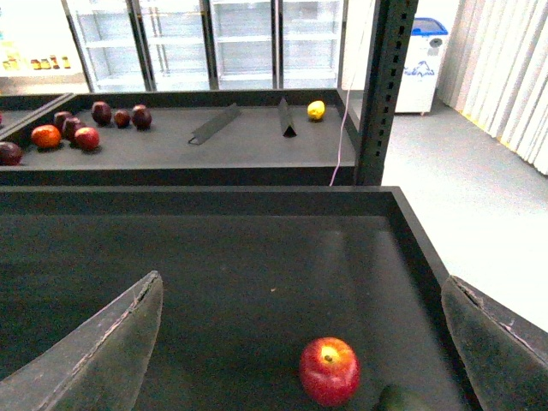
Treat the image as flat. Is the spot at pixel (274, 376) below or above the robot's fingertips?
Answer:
Below
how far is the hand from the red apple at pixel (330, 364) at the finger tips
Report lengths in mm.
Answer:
393 mm
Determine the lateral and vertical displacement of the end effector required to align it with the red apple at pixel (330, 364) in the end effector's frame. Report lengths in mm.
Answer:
65 mm to the right, 328 mm down
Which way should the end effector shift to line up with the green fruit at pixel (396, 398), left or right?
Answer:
Right
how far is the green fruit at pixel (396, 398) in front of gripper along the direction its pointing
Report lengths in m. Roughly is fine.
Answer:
0.18 m
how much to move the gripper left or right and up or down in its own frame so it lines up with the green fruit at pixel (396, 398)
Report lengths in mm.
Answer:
147 mm to the right, 352 mm down
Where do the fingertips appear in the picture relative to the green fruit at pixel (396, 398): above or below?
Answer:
Above
